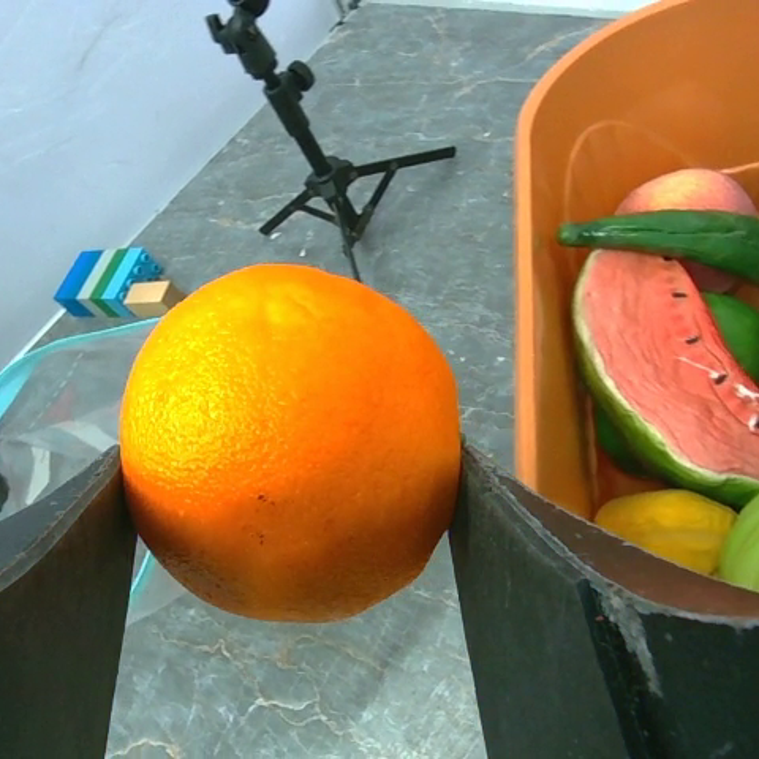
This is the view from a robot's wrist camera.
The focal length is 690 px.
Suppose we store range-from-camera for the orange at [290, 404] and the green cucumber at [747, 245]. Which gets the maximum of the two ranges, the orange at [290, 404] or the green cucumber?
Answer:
the green cucumber
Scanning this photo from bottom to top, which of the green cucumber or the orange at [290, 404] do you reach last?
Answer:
the green cucumber
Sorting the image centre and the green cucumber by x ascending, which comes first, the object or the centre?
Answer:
the centre
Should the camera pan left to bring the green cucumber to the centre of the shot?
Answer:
no
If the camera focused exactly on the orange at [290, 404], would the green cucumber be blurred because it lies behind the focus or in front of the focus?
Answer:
behind the focus
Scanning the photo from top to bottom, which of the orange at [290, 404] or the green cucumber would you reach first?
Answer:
the green cucumber
